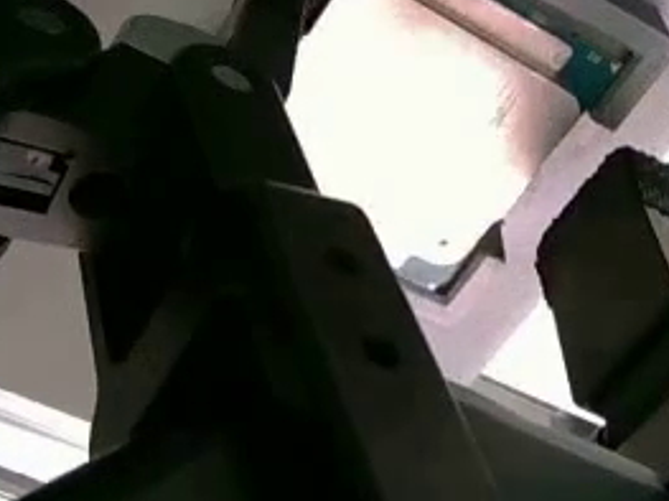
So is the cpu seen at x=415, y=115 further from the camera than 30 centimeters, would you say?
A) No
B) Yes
A)

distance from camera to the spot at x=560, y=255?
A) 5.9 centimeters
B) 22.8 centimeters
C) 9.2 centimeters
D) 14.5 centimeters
D)

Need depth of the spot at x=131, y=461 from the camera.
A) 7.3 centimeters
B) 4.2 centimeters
A)

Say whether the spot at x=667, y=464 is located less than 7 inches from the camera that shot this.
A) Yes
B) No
A)

